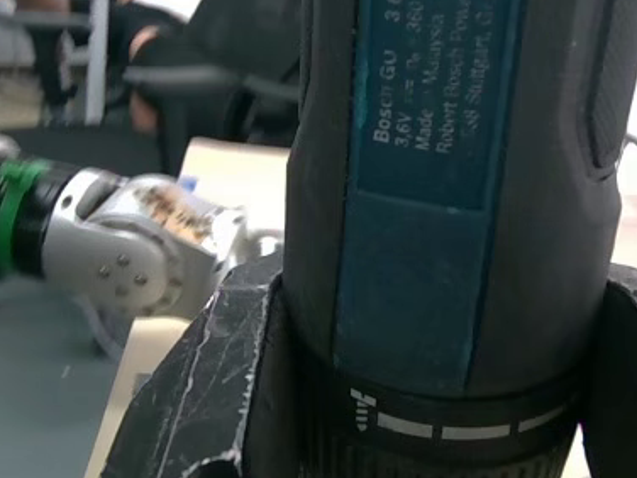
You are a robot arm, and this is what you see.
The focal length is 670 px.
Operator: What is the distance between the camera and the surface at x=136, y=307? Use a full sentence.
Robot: From where the picture was taken, the surface at x=136, y=307 is about 12.9 inches away.
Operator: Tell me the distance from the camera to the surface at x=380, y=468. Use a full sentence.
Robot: The picture puts the surface at x=380, y=468 at a depth of 3.0 inches.
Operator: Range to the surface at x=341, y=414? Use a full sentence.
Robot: In this image, the depth of the surface at x=341, y=414 is roughly 3.0 inches.
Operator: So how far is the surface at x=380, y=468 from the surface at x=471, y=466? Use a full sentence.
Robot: The surface at x=380, y=468 and the surface at x=471, y=466 sit about 0.4 inches from each other.
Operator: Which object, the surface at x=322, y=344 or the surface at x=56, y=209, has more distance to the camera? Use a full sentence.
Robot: Of the surface at x=322, y=344 and the surface at x=56, y=209, the more distant from the viewpoint is the surface at x=56, y=209.
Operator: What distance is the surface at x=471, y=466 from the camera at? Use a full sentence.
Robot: As far as I can tell, the surface at x=471, y=466 is 3.0 inches from the camera.
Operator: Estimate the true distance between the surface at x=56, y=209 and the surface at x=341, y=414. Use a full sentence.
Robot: Measured point to point, the surface at x=56, y=209 and the surface at x=341, y=414 are 11.1 inches apart.
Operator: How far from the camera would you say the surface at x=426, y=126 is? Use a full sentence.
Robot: The distance from the camera to the surface at x=426, y=126 is 2.4 inches.
